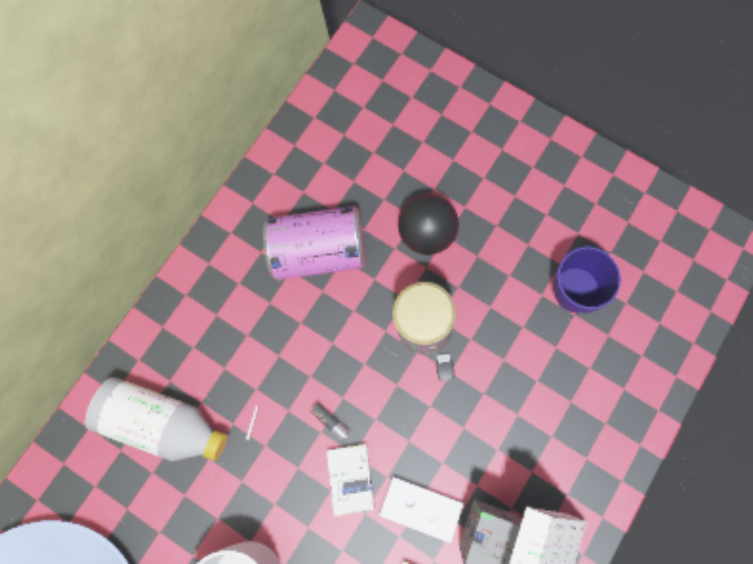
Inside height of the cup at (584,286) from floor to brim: 0.076 metres
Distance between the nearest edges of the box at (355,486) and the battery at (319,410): 0.008 metres
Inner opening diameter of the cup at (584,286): 0.066 metres
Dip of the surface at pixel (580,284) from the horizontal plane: 1 deg
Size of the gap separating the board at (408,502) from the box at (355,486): 0.008 metres
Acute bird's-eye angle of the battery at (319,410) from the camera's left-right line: 42 deg
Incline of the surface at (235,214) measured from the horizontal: 0 deg
